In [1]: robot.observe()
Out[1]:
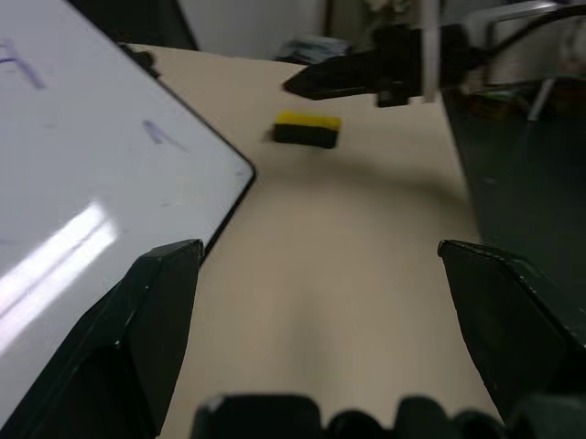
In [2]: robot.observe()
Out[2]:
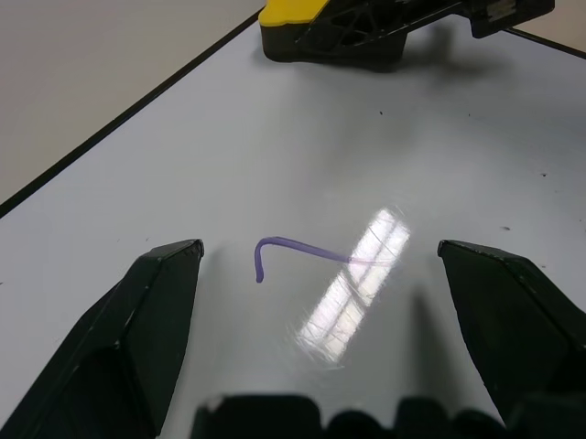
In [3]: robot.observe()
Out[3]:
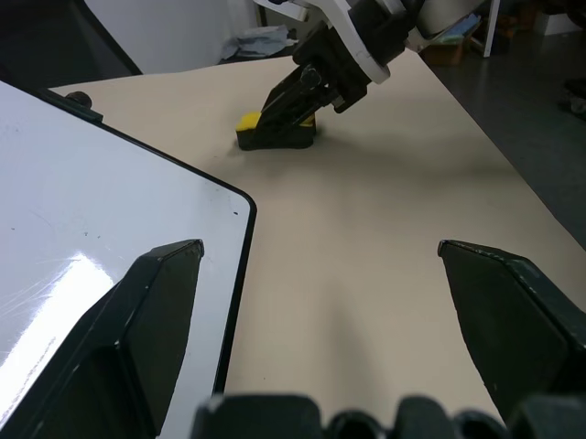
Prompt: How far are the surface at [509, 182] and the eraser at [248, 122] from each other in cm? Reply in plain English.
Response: 21.2 centimetres or so.

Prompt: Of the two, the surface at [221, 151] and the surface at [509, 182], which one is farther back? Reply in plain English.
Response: Looks like the surface at [221, 151].

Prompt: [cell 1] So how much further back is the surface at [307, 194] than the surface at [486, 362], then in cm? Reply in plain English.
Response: The surface at [307, 194] is farther by 22.5 centimetres.

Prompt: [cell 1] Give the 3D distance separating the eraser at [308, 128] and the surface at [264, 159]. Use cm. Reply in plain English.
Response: ~5.5 centimetres

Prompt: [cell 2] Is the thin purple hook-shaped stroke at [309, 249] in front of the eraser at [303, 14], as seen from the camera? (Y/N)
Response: Y

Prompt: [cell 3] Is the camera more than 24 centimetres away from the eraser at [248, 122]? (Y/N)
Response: Y

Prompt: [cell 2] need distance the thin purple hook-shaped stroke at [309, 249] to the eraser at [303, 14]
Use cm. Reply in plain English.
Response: Roughly 10.5 centimetres in a straight line.

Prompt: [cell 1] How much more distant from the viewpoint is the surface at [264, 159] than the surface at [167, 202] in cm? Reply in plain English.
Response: The surface at [264, 159] is 11.5 centimetres farther back.

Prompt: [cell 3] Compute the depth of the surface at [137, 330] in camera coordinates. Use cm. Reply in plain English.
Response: About 6.2 centimetres from the camera.

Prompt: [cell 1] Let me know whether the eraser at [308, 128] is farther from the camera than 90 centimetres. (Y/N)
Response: N

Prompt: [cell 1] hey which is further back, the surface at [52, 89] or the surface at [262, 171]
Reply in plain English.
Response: The surface at [262, 171] sits farther back.

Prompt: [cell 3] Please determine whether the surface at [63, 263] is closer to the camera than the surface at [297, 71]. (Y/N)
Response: Y

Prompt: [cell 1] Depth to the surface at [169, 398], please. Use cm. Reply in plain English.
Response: Maybe 7.5 centimetres.

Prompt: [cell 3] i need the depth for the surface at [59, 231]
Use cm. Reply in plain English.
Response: I'd say 13.8 centimetres.

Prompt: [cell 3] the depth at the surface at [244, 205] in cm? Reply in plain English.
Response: Around 24.5 centimetres.

